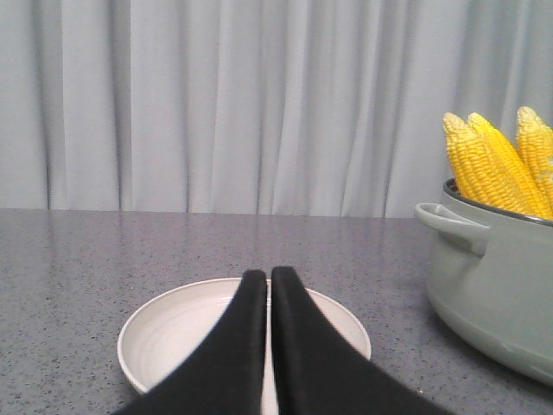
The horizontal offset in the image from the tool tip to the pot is 177 mm right.
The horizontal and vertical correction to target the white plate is 84 mm left and 178 mm down.
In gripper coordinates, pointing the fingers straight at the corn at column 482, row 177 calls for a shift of 198 mm right and 62 mm down.
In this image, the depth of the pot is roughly 338 mm.
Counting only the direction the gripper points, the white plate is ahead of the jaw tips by 203 mm.
